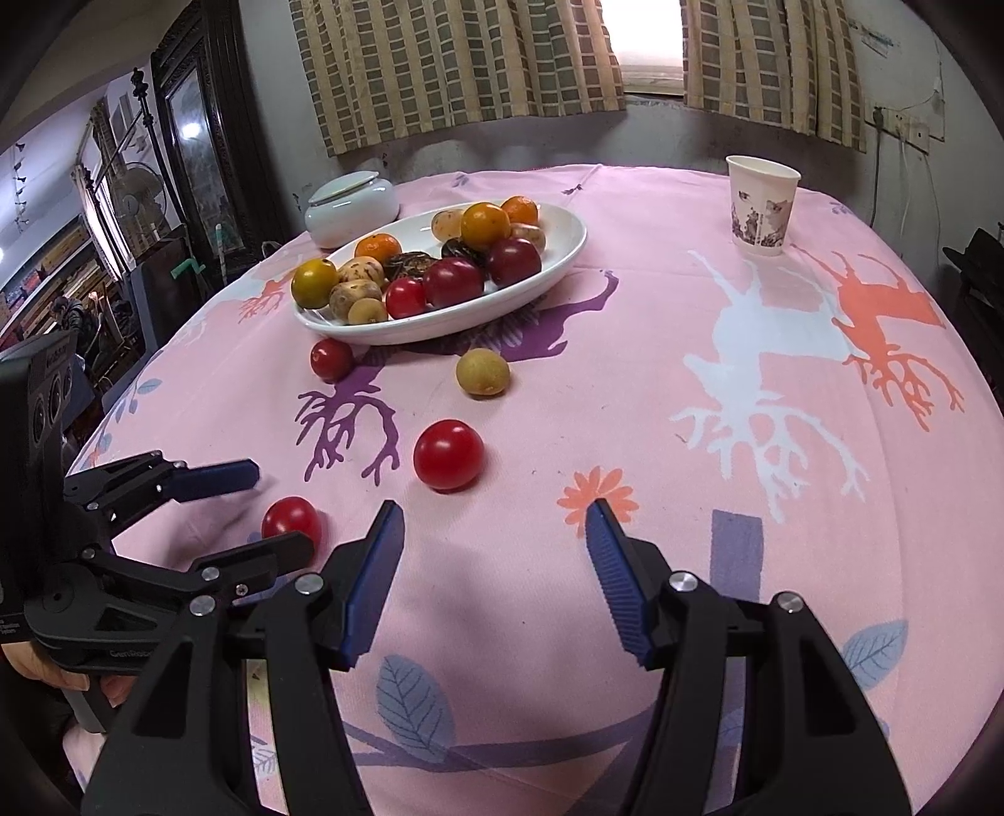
If the white jar slid steadily rightward across the picture while the paper cup stayed put, would their side-to-side gap shrink at first?
yes
Between the claim that the paper cup is further left than the white jar and the claim that the white jar is further left than the paper cup, which is mistaken, the first claim or the second claim?
the first claim
With only the camera's flash lighting them and equally reflective surfaces, which should I tell someone will look dimmer, the white jar or the paper cup?
the white jar
